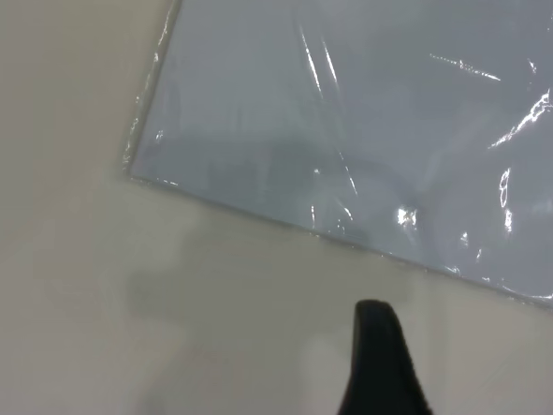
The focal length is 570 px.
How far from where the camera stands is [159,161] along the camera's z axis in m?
0.298

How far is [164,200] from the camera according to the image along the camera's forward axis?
0.299 metres

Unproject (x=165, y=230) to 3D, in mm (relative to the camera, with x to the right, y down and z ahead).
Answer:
(-58, 12, 299)

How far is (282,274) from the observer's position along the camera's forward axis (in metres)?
0.304

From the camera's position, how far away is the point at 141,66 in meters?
0.297

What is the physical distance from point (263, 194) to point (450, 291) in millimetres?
115

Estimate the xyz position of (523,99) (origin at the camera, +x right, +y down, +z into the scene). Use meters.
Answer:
(0.134, -0.058, 0.313)

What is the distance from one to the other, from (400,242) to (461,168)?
0.052 metres

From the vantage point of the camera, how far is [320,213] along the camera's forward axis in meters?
0.305

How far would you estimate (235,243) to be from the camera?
30.2 centimetres

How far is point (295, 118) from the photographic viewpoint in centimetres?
30.3

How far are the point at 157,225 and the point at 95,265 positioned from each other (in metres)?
0.037

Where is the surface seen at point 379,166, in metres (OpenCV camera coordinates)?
(0.055, -0.022, 0.306)

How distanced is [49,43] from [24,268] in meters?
0.115

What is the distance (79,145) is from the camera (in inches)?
11.64

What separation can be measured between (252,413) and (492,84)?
218 mm

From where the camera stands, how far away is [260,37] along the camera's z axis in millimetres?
300

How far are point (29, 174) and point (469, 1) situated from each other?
248mm
